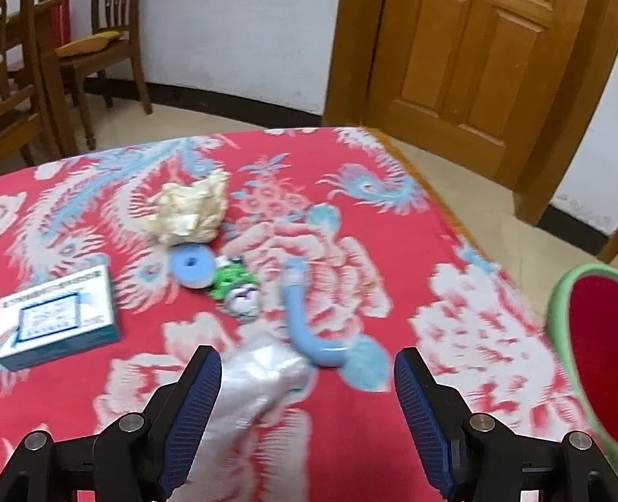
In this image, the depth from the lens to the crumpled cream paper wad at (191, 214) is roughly 0.210 m.
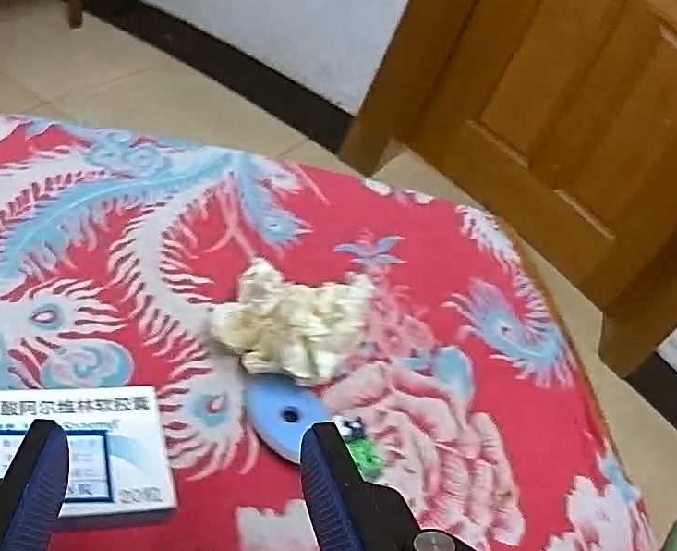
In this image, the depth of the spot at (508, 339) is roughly 0.350 m.
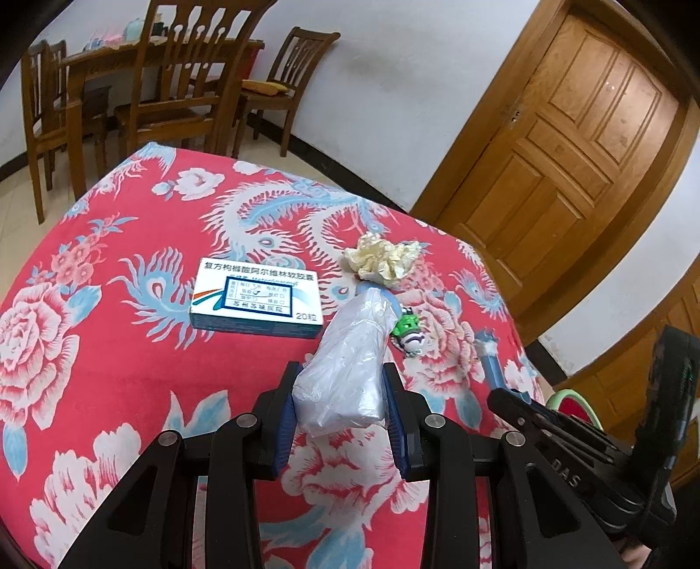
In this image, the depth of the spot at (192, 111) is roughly 0.695 m.
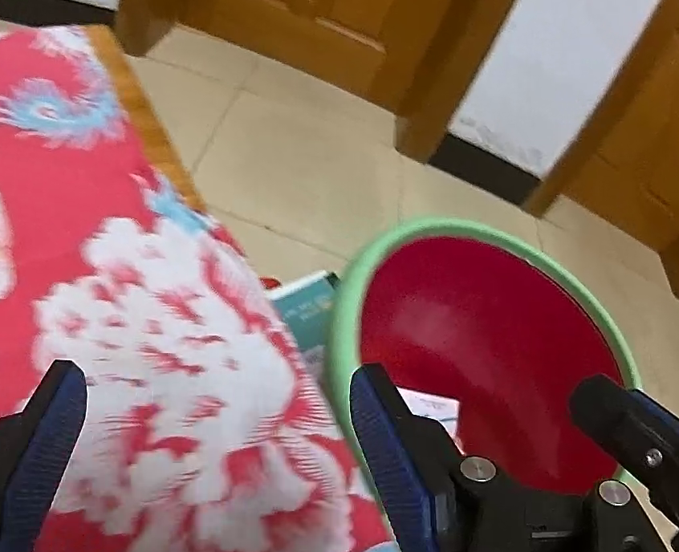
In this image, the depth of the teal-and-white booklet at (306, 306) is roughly 0.586 m.
